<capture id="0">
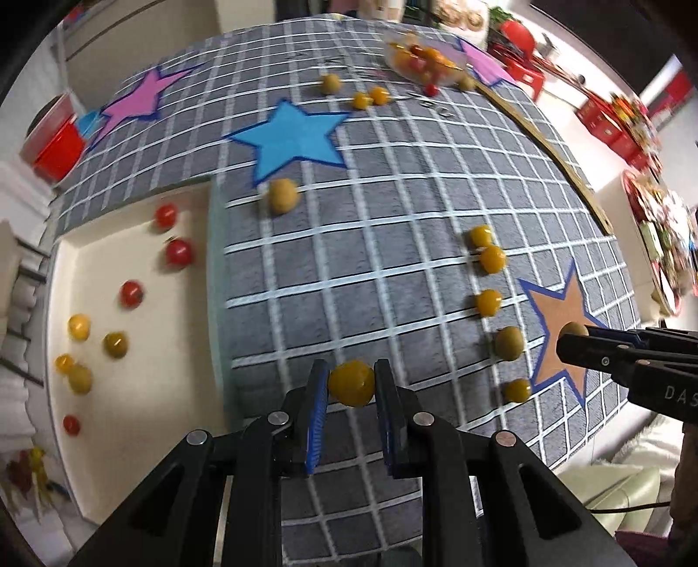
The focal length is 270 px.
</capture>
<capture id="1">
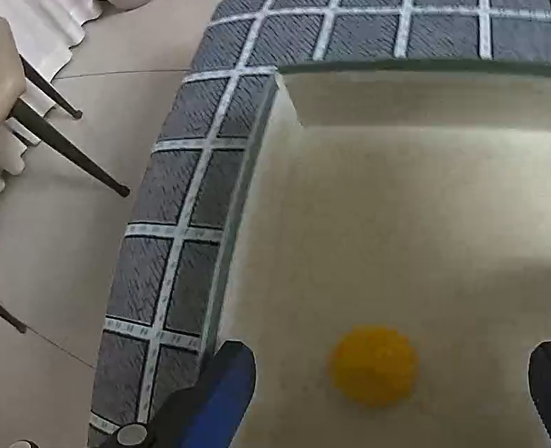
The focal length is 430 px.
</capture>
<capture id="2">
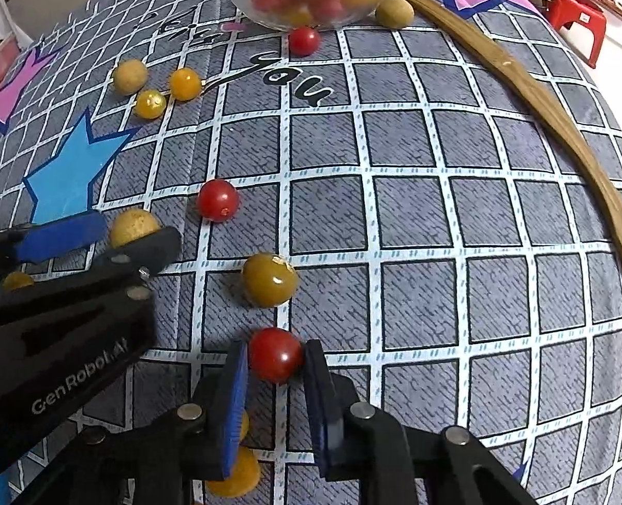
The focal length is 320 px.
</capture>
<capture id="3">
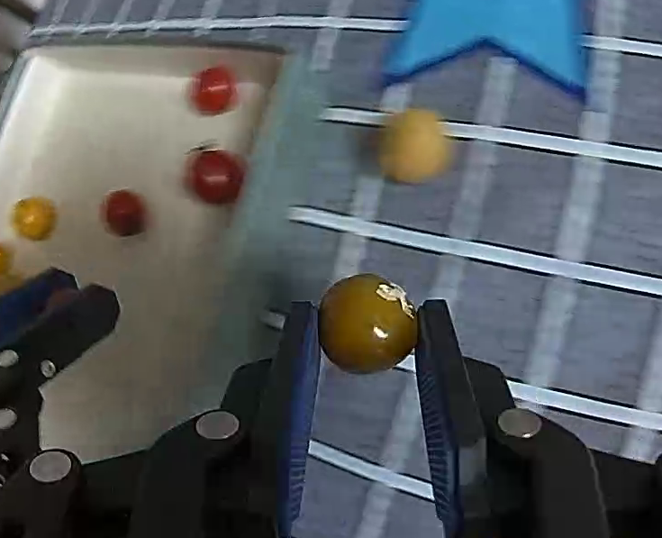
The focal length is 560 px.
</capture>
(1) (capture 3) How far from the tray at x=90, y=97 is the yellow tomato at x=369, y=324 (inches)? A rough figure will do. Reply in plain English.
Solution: About 10 inches, straight-line.
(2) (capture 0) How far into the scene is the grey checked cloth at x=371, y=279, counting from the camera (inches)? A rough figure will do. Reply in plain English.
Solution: 8 inches, roughly.
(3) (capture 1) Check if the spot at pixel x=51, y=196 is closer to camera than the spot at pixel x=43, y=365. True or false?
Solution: false
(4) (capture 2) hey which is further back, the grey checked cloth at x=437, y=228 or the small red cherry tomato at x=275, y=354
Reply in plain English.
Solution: the grey checked cloth
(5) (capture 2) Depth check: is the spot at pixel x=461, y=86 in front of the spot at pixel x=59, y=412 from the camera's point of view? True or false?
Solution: false
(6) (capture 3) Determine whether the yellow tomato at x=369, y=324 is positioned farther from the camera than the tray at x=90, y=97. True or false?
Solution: false
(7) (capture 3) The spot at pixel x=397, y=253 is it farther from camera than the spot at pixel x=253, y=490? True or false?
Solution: true
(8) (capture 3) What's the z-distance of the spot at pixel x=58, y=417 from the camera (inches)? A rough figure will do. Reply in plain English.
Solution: 10 inches.
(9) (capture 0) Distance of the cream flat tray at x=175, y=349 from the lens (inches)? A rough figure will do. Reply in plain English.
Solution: Maybe 6 inches.
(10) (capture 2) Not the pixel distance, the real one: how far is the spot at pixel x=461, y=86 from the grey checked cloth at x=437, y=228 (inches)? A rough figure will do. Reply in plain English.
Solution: It's about 4 inches.
